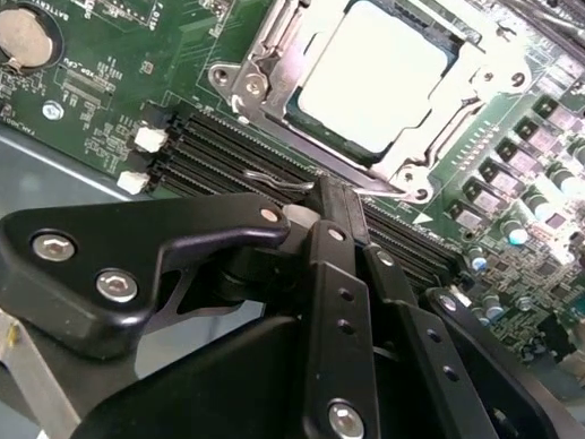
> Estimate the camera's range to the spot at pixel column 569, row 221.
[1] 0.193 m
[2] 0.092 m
1
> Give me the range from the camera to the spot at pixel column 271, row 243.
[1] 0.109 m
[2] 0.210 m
1
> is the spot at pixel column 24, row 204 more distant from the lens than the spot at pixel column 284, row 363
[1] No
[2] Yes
2
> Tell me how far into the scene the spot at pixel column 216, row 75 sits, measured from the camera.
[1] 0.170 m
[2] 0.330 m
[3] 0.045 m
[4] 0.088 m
1
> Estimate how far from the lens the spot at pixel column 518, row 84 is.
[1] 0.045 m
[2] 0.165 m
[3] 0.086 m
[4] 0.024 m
2
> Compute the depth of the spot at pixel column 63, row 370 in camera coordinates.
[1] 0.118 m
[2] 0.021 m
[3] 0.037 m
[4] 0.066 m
4
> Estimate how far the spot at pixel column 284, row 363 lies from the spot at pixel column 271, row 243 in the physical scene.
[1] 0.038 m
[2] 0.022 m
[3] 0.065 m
1
